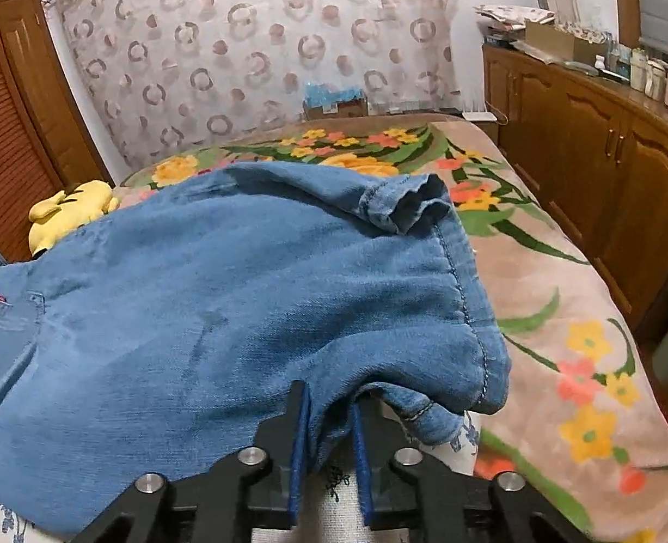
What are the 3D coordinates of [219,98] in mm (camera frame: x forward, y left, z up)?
(1730, 655, 1023)

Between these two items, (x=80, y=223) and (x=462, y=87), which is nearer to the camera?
(x=80, y=223)

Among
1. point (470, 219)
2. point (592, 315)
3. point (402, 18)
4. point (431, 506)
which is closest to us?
point (431, 506)

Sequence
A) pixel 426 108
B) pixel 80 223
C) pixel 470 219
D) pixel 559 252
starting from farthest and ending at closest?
1. pixel 426 108
2. pixel 80 223
3. pixel 470 219
4. pixel 559 252

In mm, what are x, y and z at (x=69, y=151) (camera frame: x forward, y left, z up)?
(1366, 1430, 709)

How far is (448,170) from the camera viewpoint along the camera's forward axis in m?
0.883

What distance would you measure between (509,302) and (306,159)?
2.571 feet

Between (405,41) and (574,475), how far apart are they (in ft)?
6.493

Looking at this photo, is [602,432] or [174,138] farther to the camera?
[174,138]

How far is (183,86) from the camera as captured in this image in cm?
164.1

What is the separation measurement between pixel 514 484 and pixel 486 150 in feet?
3.641

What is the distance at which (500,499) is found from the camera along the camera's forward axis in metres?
0.056

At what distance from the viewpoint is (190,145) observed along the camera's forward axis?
1.900 meters

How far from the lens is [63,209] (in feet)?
2.868

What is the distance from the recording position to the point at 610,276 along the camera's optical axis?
94.2 cm

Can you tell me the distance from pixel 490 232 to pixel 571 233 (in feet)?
2.835

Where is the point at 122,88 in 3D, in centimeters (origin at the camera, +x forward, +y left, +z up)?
(156.4, 127.1, 116.0)

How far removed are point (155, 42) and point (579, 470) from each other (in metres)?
2.337

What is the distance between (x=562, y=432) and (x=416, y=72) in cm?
189.9

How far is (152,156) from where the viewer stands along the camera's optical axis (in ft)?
6.249

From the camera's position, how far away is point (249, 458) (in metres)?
0.070

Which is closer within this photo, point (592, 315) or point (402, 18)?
point (592, 315)

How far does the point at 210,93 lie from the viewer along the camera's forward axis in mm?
1701
